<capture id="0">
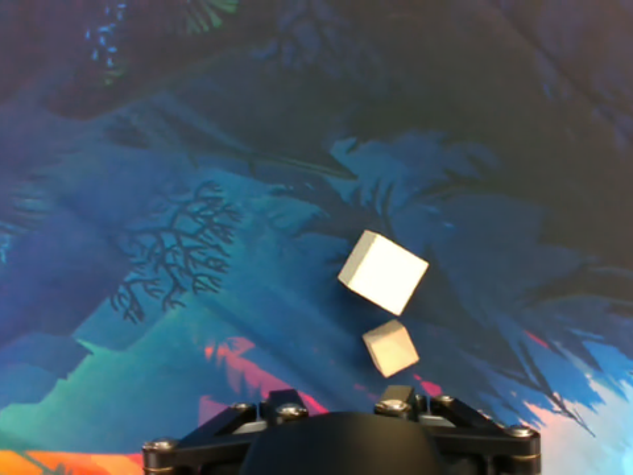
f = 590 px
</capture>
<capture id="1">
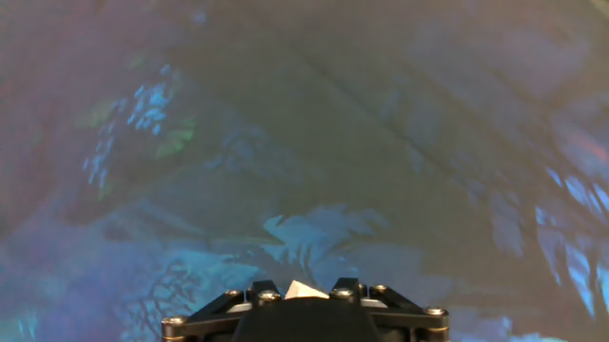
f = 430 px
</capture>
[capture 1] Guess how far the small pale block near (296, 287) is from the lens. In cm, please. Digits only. 31.5
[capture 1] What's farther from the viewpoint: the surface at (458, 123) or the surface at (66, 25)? surface at (458, 123)
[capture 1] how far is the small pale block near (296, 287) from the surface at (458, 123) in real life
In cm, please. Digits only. 17.9
